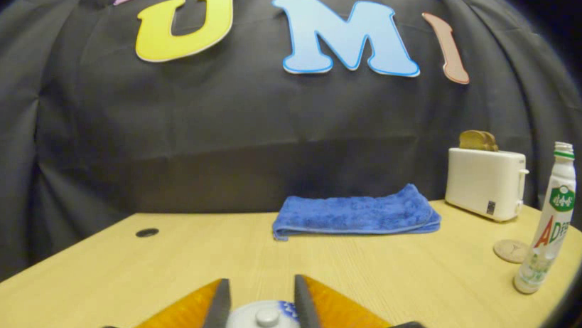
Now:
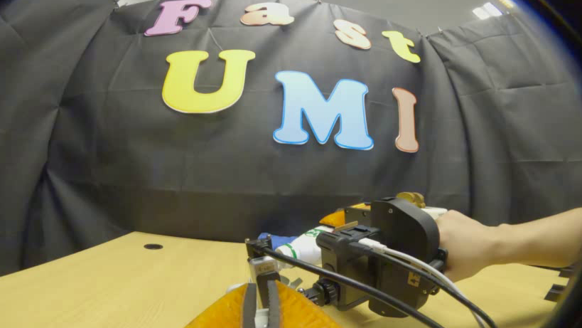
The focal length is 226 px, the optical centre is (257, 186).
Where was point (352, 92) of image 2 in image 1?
[375, 13]
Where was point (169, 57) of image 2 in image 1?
[140, 14]
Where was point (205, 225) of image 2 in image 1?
[213, 196]
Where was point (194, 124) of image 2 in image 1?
[179, 73]
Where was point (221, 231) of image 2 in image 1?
[237, 200]
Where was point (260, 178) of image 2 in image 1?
[276, 125]
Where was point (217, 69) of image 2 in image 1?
[198, 10]
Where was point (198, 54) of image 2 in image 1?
[173, 2]
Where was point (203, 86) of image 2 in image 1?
[183, 29]
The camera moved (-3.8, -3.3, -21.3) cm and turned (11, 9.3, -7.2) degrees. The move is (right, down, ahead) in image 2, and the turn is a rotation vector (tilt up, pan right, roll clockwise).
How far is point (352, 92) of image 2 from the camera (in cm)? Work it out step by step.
Match in image 1: (375, 13)
Lens distortion: too large to triangulate
Estimated depth ≈ 80.5 cm
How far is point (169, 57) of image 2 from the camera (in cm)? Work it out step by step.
Match in image 1: (140, 14)
Lens distortion: too large to triangulate
Estimated depth ≈ 76.0 cm
